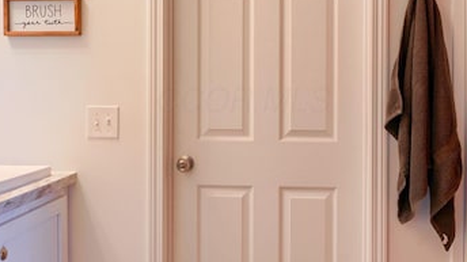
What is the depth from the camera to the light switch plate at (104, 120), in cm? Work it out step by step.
Opposite edges: (102, 105), (102, 139)
Real size across the line of sight: about 12.6 cm
Size in pixels = 139 - 105 = 34 px
Focal length: about 430 px
Depth = focal length * real size / size in pixels = 430 * 12.6 / 34 = 159.4 cm
